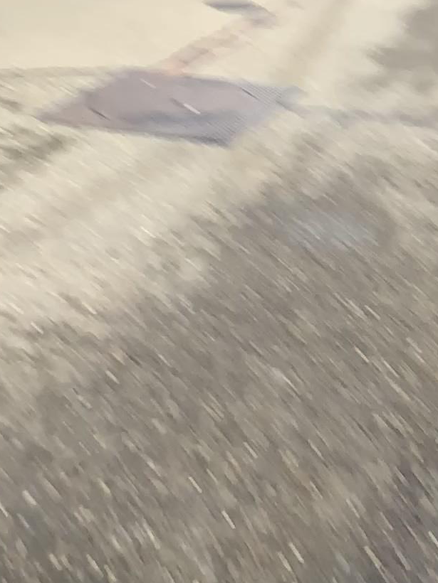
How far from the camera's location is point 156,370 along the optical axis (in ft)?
8.86

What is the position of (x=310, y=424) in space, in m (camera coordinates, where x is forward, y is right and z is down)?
(2.48, 0.20, 0.29)

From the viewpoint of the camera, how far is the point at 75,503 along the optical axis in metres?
2.25

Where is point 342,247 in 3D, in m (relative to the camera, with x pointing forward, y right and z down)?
(3.32, 0.36, -0.13)

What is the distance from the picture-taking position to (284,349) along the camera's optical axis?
278 centimetres

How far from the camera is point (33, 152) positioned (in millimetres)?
4096

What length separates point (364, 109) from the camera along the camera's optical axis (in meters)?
4.60

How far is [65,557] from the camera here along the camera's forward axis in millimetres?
2113

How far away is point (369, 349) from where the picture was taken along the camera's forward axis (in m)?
2.78

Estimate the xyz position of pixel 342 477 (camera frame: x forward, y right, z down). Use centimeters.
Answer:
(230, 25, 37)

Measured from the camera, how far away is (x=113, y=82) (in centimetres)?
492

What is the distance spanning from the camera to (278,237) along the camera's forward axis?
339cm
